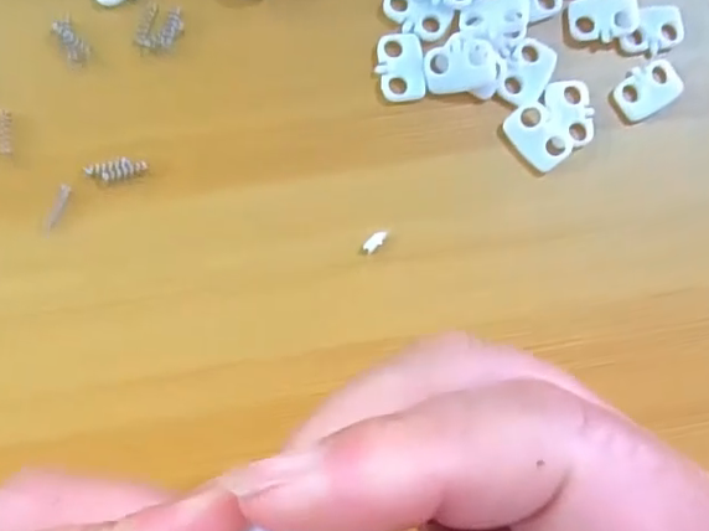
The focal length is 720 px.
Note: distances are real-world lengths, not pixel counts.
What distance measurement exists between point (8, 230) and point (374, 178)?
9.5 cm

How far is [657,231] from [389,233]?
0.250ft

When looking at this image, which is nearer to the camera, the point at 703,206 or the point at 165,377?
the point at 165,377

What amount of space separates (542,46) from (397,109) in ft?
0.143

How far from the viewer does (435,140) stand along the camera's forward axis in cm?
19.5

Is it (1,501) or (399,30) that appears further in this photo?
(399,30)

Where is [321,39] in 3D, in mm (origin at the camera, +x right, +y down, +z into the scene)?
(-9, -61, 195)

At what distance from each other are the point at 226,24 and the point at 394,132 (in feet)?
0.175

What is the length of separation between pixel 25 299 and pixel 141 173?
4.3cm

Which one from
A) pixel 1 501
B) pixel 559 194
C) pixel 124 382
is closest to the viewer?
pixel 1 501

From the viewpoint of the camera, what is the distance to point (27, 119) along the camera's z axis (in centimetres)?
18.7

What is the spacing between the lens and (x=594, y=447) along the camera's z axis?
0.301 feet

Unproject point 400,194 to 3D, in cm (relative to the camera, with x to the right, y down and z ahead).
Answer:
(1.2, -1.9, 19.3)

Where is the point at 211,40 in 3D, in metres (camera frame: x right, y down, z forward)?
(-0.038, -0.060, 0.193)

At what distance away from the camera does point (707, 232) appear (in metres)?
0.203

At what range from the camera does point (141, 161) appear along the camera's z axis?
0.615 feet

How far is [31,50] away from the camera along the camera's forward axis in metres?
0.189

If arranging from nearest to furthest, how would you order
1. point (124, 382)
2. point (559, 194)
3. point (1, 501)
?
point (1, 501) < point (124, 382) < point (559, 194)

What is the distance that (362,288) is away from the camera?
0.189 metres

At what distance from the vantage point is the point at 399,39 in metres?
0.195

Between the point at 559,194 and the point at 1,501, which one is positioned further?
the point at 559,194

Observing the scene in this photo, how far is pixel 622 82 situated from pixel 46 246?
0.159 m

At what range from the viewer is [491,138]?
19.6 cm
